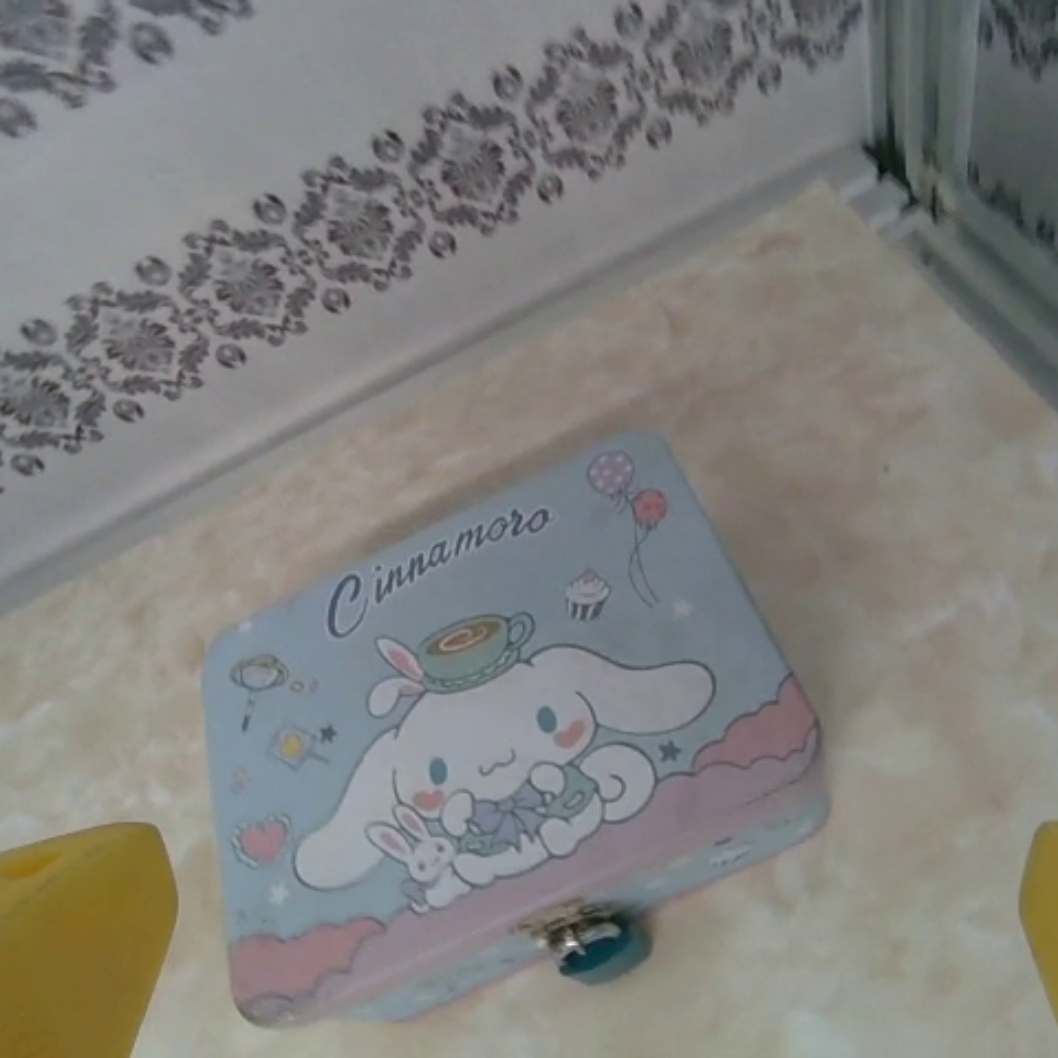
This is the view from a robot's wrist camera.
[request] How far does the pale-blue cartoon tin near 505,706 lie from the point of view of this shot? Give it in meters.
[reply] About 0.252 m
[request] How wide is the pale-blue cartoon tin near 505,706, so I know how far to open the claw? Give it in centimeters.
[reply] About 17.3 cm
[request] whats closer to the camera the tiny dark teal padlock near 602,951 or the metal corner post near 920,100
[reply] The tiny dark teal padlock
